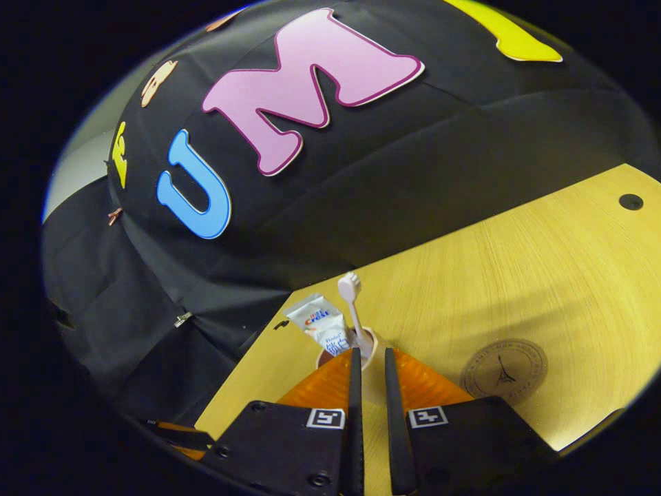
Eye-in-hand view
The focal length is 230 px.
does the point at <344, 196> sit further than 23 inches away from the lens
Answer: nope
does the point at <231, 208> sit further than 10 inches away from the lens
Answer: yep
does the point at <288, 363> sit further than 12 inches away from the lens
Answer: yep
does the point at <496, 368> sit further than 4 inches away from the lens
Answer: yep
